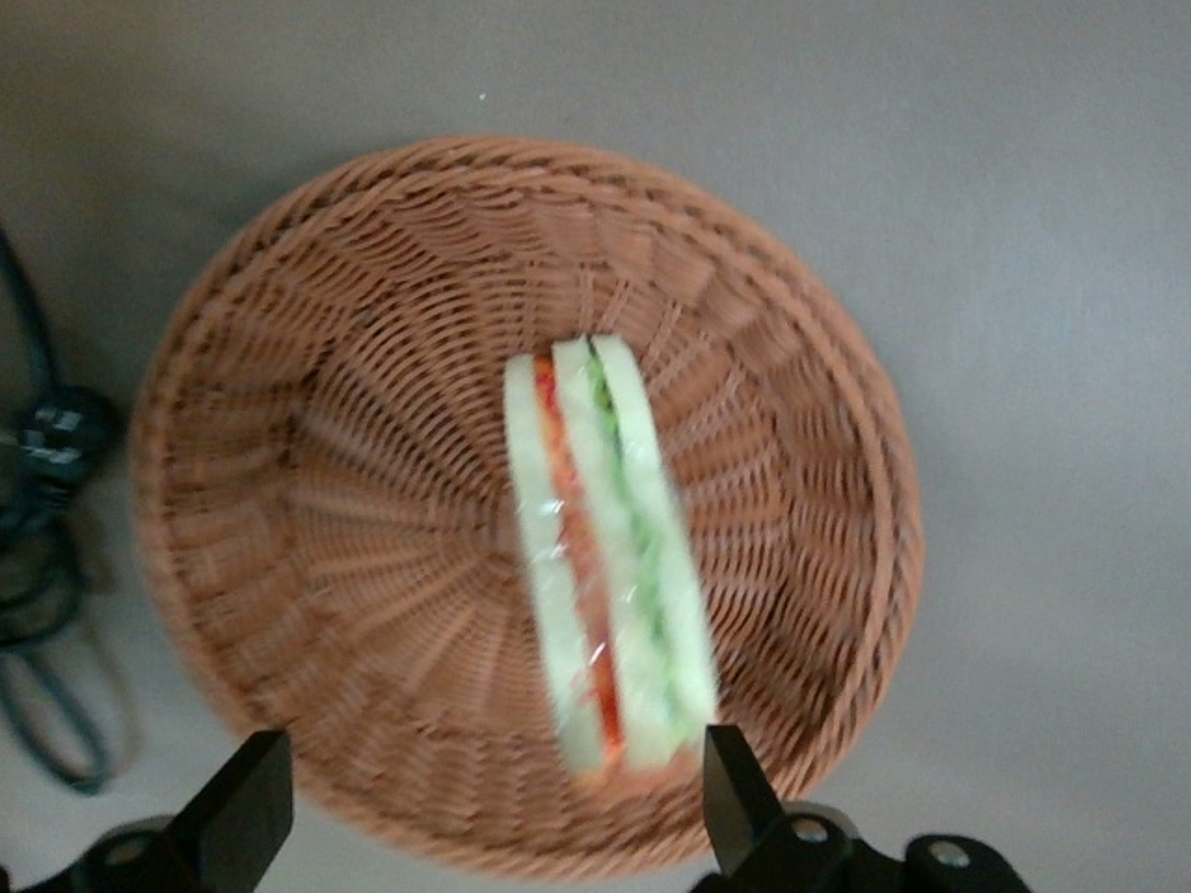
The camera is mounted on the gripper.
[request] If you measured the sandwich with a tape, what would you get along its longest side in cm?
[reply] 14.8
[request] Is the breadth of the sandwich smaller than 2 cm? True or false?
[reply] False.
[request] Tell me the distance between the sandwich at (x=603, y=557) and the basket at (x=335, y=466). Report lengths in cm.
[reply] 14.8
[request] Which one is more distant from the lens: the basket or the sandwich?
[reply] basket
